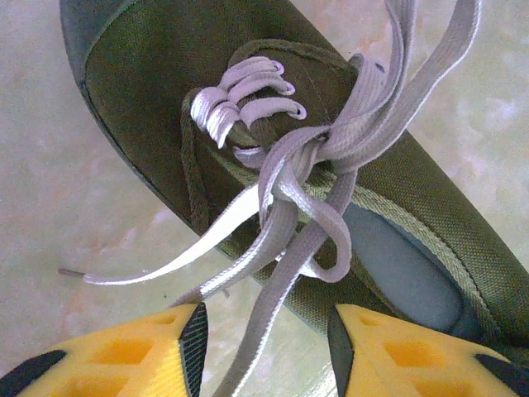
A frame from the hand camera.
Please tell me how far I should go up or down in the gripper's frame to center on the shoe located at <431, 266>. You'd move 2.1 centimeters down.
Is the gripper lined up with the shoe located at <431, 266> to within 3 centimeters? No.
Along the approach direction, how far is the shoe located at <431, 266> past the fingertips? Close to 4.0 centimeters.
